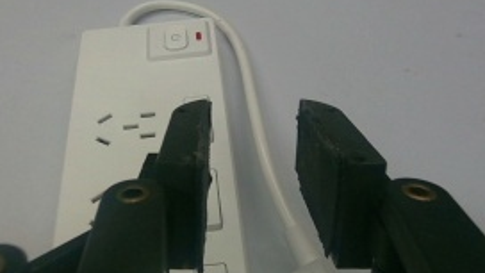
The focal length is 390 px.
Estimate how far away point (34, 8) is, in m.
0.298
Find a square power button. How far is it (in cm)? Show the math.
Pixel: (177, 40)
Edges: (149, 43), (211, 37)
Size in pixels = √((211 - 149)² + (43 - 37)²) = 62 px
Real size ≈ 3.8 cm
Depth = focal length · real size / size in pixels = 390 · 3.8 / 62 = 23.9 cm
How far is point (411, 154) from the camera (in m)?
0.216
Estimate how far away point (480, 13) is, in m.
0.274
